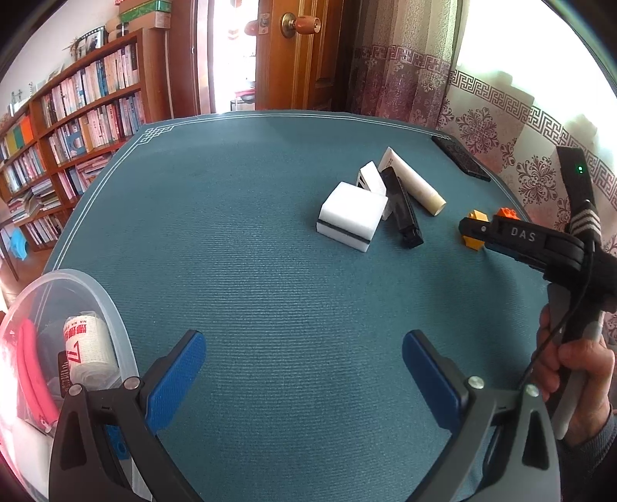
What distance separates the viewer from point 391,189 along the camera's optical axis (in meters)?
0.225

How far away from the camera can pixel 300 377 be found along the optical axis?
0.431 ft

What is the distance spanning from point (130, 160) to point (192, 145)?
4.47 inches

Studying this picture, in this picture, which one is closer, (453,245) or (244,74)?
(453,245)

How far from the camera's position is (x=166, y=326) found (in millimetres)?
140

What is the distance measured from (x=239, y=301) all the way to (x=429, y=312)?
0.143 meters

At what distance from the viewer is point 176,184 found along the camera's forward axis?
239mm

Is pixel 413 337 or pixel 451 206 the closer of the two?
pixel 413 337

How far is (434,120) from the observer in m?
0.464

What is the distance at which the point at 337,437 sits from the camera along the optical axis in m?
0.110

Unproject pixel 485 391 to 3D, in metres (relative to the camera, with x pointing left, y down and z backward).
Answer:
(-0.062, 0.043, -0.055)

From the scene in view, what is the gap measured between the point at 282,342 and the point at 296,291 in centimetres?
3.9

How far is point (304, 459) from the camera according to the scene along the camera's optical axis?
0.100 metres

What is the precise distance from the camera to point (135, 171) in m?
0.259

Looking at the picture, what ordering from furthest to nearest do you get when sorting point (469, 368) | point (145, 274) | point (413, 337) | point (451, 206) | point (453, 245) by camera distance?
point (451, 206) > point (453, 245) > point (145, 274) > point (469, 368) > point (413, 337)

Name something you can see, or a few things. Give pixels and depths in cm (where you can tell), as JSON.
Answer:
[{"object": "clear plastic container", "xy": [98, 304]}, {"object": "orange block", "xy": [506, 213]}, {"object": "counter", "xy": [251, 239], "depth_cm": 19.5}, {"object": "yellow block", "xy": [476, 244]}, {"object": "white roll", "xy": [90, 347]}]

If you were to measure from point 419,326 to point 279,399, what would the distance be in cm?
11.0

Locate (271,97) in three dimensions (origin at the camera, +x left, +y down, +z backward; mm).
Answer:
(73, -371, -432)
